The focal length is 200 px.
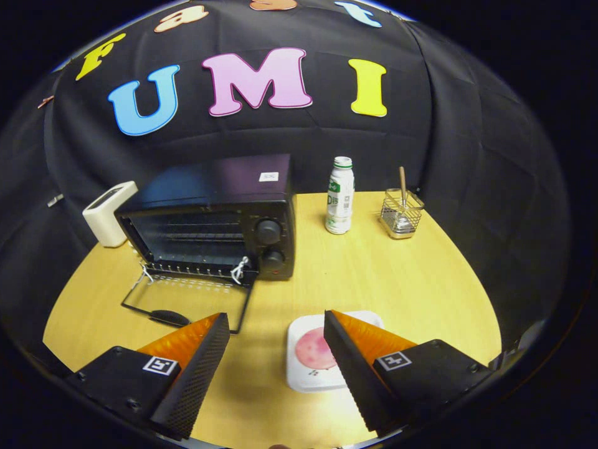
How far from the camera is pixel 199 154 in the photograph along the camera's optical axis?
645 mm

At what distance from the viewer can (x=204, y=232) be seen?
412 millimetres

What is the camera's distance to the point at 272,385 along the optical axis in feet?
0.66

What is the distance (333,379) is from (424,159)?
1.03 meters

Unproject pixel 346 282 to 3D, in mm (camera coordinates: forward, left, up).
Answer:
(367, -91, -125)

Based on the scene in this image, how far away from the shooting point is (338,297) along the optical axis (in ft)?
1.11

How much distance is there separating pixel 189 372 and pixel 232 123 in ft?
2.45

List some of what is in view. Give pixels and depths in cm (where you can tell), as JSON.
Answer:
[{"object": "wire basket", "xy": [401, 215]}, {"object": "white bottle", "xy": [340, 196], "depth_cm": 43.5}, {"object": "food", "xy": [312, 350], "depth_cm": 25.2}, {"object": "white square plate", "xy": [303, 380], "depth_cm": 20.6}, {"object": "light wooden table", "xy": [403, 280], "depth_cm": 35.6}, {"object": "white box", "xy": [108, 213], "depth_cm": 39.4}]

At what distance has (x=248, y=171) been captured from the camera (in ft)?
1.15

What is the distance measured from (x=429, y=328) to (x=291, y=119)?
0.77 metres

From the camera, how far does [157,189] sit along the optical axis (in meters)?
0.33

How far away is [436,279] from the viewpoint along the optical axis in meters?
0.35

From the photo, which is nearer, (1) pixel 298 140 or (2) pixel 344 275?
(2) pixel 344 275

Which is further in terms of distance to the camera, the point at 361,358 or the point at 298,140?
the point at 298,140

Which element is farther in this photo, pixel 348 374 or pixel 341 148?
pixel 341 148

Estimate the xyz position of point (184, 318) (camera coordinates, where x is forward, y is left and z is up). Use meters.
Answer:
(0.247, 0.174, -0.168)

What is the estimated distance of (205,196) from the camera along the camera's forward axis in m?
0.28

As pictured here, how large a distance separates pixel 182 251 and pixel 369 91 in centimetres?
87.6
